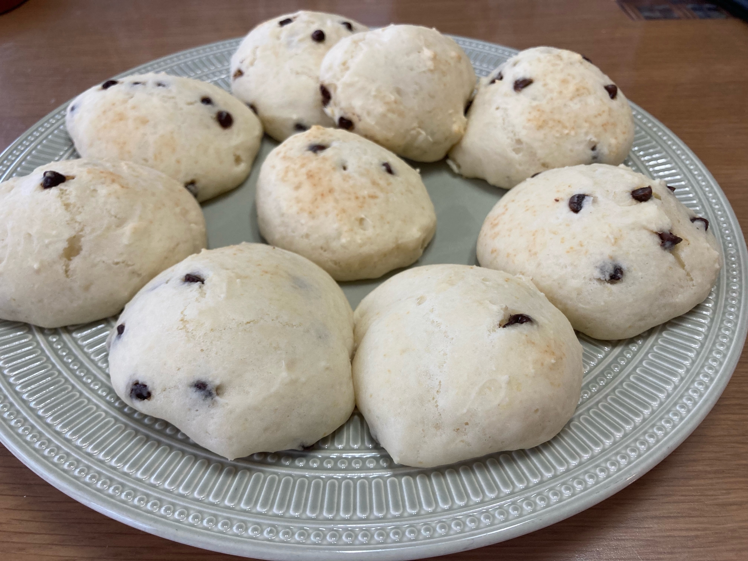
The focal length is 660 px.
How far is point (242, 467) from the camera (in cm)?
22.2
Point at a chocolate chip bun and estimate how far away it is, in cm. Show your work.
Pixel: (238, 350)
Endpoints: (110, 339), (348, 359)
Span in the image = √((348 - 110)² + (359 - 339)²) = 239 px
Real span ≈ 8.0 cm
Depth = focal length × real span / span in the image = 660 × 8.0 / 239 = 22.1 cm
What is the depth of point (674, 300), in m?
0.253
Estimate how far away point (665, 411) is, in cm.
23.3
